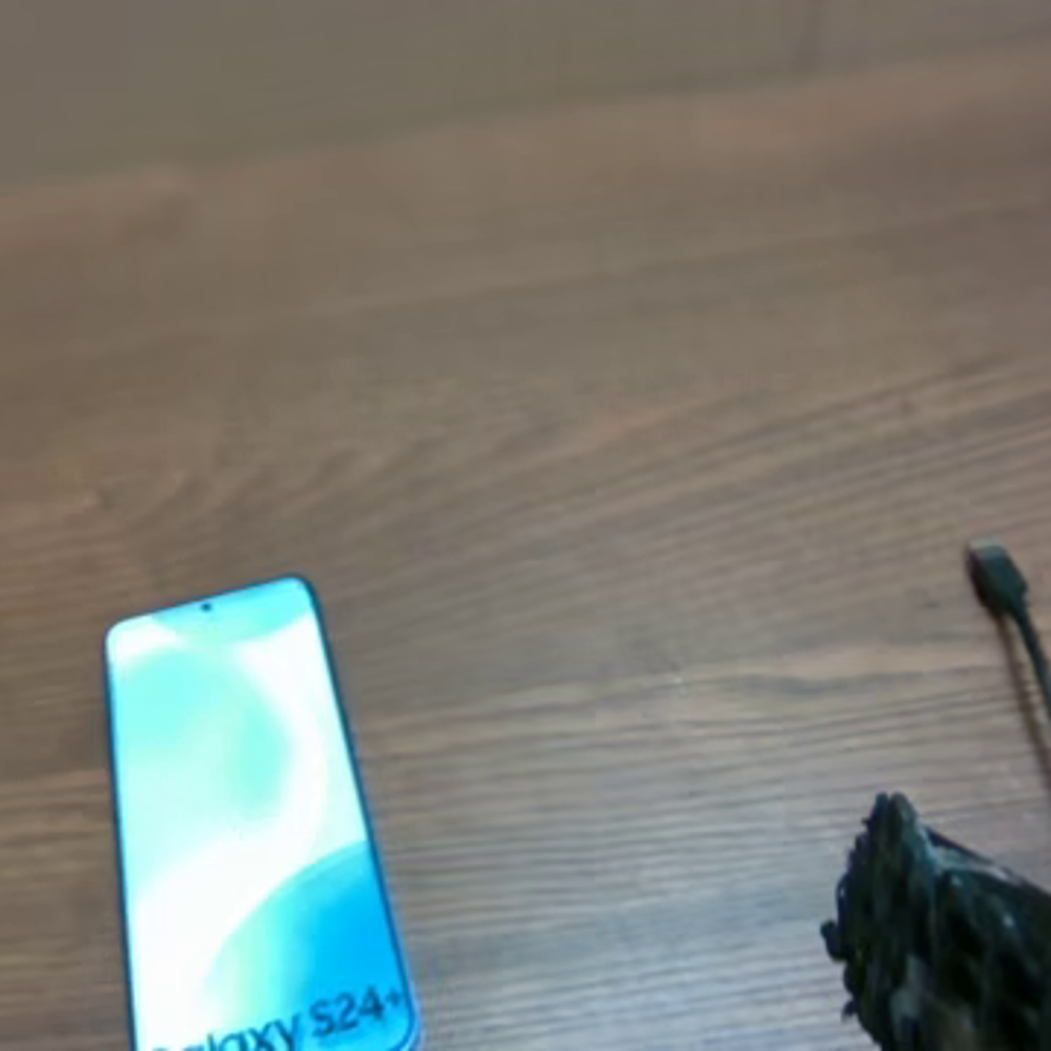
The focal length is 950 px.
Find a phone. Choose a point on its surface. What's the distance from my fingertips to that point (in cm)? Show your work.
Where the fingertips would meet: pixel (401, 863), depth ≈ 9.5 cm
Phone: pixel (264, 947), depth ≈ 26.0 cm
Ahead = object depth − fingertip depth = 26.0 − 9.5 = 16.5 cm
Right of the fingertips ≈ -4.0 cm
Down from the fingertips ≈ 8.2 cm
Distance = √(ahead² + right² + down²) = √(16.5² + (-4.0)² + 8.2²) = 18.9 cm
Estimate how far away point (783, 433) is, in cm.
37.4
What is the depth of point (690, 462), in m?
0.369
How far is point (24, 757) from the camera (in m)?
0.312
